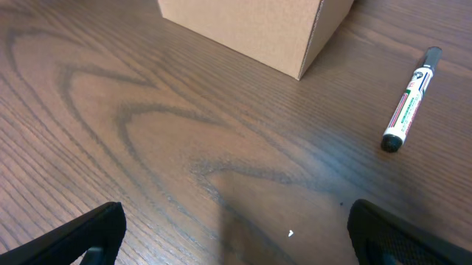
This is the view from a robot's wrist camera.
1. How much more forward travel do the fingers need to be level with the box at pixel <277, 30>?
15.5 centimetres.
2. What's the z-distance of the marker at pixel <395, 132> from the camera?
19.2 centimetres.
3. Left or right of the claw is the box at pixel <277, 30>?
Right.
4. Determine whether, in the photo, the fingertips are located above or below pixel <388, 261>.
Above.
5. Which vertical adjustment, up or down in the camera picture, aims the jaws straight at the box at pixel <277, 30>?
Up.
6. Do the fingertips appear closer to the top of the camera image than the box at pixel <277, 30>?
No.
